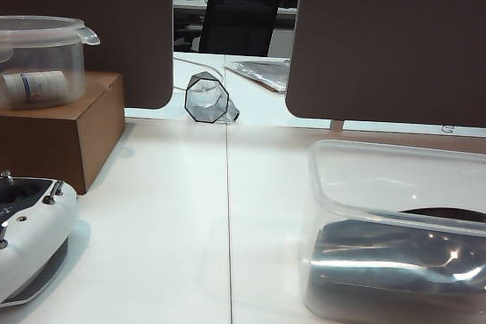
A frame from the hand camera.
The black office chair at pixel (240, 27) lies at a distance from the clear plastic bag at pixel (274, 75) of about 99 centimeters.
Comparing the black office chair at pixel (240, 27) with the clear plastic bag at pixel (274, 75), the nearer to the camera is the clear plastic bag.
